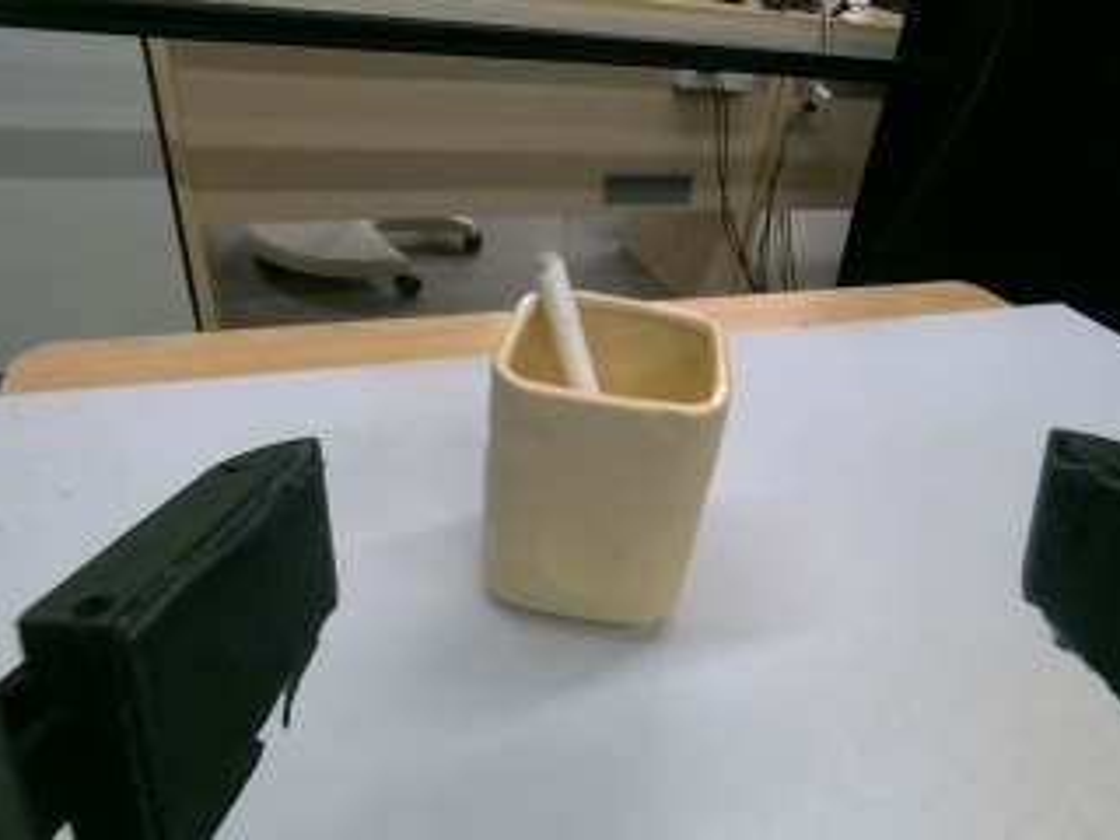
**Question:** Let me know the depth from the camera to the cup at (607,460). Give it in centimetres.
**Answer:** 25.5

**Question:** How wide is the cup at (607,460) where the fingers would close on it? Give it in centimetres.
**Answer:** 7.7

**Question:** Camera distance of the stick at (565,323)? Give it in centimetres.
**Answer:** 29.2

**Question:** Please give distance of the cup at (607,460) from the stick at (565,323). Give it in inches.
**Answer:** 2.5

